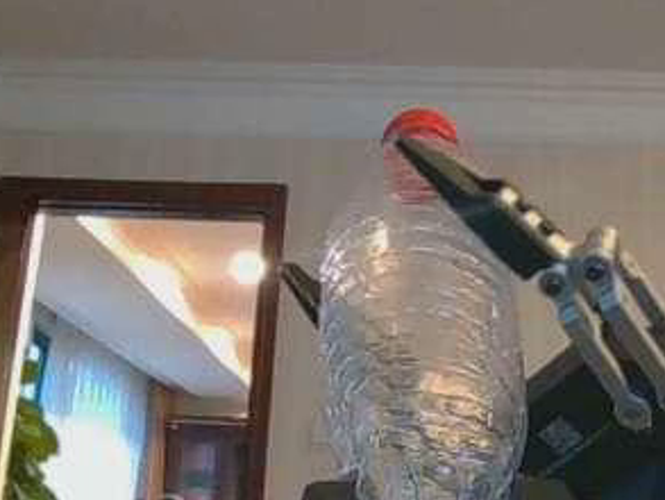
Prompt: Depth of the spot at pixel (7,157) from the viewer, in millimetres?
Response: 2654

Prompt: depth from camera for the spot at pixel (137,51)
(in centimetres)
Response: 262.7

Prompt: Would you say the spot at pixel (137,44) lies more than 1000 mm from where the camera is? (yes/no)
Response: yes

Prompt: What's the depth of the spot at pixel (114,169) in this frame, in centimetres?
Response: 262.5

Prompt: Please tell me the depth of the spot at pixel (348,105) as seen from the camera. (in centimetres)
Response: 260.7

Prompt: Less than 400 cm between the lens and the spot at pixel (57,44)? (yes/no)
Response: yes

